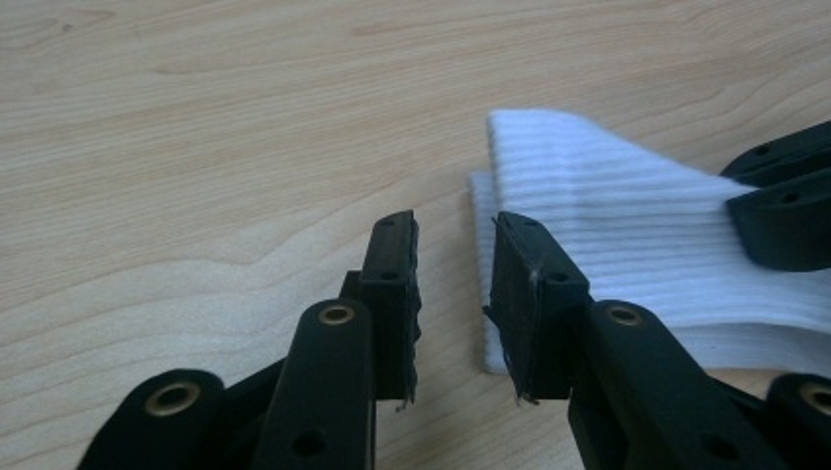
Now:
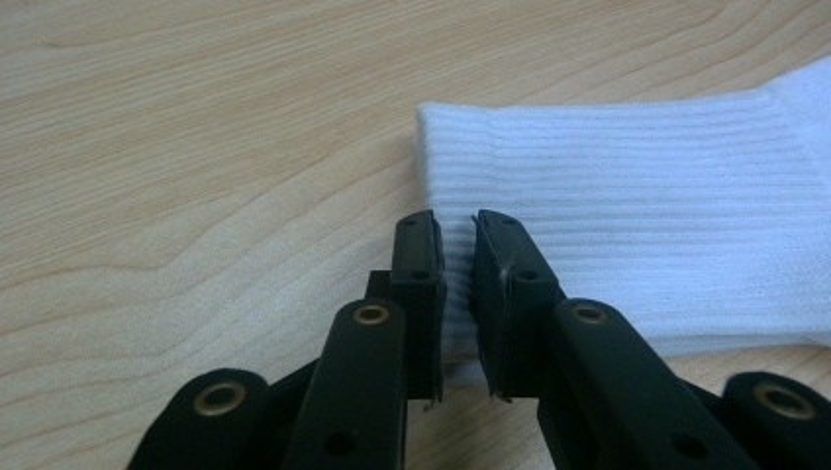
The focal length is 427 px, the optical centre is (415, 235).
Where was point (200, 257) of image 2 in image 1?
[287, 257]
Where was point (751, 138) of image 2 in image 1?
hidden
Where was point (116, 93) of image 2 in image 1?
[214, 115]
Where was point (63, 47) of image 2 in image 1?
[170, 74]
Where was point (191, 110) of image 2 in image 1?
[278, 135]
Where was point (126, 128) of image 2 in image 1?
[223, 145]
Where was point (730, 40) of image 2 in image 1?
[728, 115]
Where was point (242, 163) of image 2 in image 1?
[322, 182]
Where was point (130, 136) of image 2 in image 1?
[226, 151]
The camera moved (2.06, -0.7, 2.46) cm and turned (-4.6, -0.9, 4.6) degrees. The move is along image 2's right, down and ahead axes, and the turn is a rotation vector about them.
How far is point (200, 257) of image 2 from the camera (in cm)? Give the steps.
Same point in image 1: (287, 257)
Lens distortion: small
Without the rotation = (287, 257) rotated by (4.6, 0.9, -4.6) degrees = (295, 233)
Parallax in x = 295 - 200 = 95 px
Pixels from centre = 295 - 415 = -120 px
Depth = (focal length · move right - pixels from centre · move ahead) / parallax = (427 · 2.06 - (-120) · 2.46) / 95 = (879.62 - (-295.2)) / 95 = 1174.82 / 95 = 12.4 cm
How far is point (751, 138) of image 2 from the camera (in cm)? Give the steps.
Same point in image 1: hidden, so can't triangulate
Depth ≈ 12.1 cm
